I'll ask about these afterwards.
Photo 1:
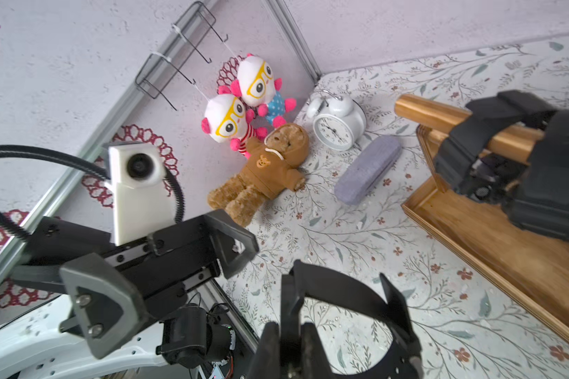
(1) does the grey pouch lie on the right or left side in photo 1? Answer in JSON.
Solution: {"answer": "right"}
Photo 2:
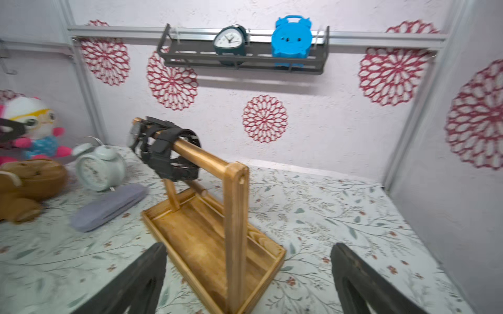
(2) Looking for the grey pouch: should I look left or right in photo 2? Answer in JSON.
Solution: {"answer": "left"}
